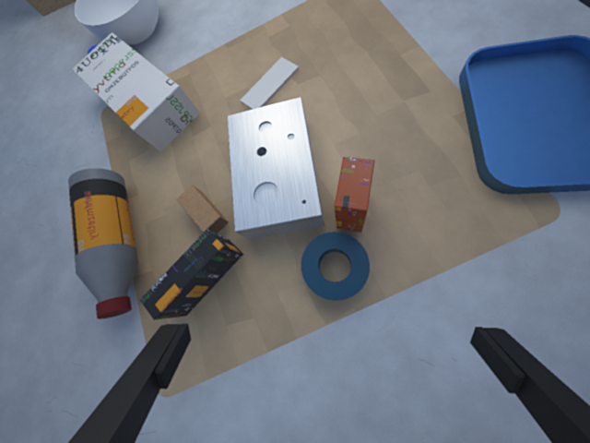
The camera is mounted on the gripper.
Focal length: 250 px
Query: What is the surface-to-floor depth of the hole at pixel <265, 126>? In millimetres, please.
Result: 4 mm
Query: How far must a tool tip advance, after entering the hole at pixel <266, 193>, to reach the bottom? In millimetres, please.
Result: 4 mm
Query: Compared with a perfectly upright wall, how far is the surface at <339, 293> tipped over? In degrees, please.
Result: 90 deg
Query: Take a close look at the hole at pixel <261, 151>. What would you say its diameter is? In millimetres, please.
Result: 12 mm
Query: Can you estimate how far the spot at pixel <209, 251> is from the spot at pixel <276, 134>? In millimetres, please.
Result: 142 mm
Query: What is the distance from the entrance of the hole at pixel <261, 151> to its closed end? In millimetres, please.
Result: 13 mm
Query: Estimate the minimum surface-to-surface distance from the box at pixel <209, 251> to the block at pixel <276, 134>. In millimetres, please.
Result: 15 mm
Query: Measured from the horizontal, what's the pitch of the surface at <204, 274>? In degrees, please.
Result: 89 deg
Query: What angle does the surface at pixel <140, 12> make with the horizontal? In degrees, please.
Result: 84 deg
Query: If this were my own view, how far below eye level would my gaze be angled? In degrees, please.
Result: 71 deg
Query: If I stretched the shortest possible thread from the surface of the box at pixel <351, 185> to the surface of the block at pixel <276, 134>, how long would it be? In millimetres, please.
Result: 13 mm
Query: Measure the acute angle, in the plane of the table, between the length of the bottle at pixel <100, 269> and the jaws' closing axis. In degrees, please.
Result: 68 deg
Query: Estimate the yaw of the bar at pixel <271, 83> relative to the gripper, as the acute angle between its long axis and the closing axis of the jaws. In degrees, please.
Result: 49 deg
